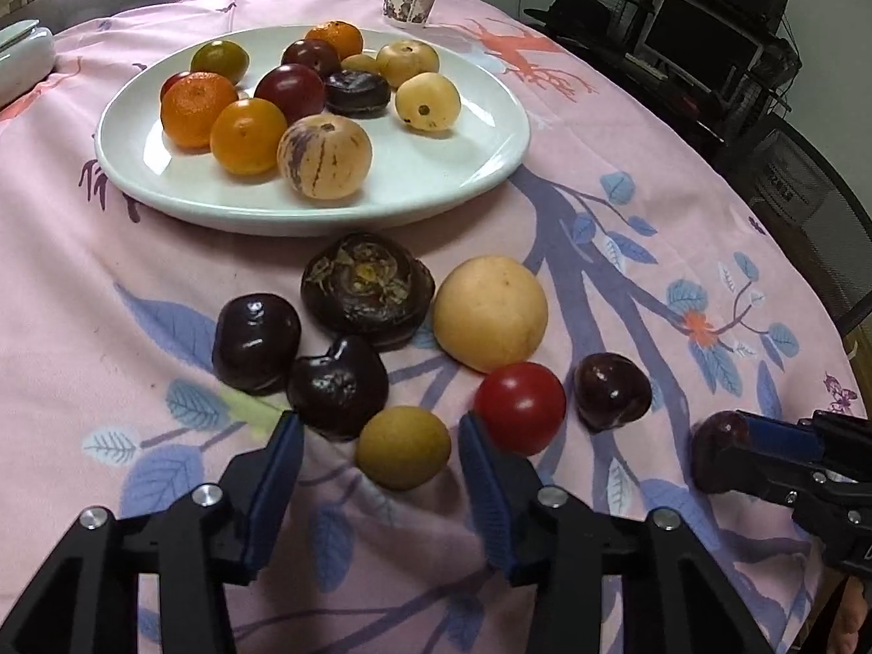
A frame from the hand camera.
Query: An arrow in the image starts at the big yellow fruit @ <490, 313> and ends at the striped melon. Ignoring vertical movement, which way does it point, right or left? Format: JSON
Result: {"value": "left"}
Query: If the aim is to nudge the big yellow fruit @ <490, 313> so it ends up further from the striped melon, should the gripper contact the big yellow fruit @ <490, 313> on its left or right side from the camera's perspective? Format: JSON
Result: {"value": "left"}
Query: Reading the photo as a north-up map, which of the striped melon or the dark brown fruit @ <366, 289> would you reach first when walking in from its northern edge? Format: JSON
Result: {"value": "the striped melon"}
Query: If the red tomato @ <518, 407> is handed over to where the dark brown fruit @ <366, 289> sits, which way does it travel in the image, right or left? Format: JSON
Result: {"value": "left"}
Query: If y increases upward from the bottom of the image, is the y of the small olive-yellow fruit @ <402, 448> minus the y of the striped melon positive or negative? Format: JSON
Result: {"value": "negative"}
